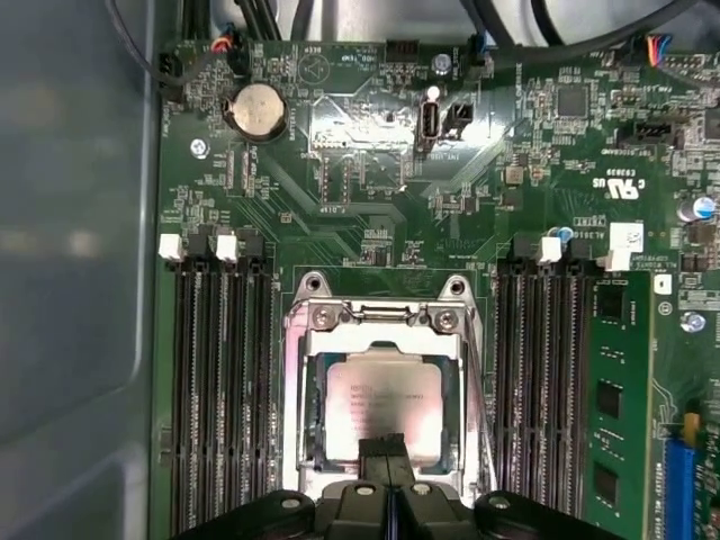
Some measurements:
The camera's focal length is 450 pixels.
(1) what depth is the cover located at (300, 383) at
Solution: 17.2cm
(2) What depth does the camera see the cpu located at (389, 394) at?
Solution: 16.6cm
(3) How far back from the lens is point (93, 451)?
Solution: 14.2cm
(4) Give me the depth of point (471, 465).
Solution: 17.1cm
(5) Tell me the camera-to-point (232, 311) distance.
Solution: 17.1cm
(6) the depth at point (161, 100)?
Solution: 17.6cm
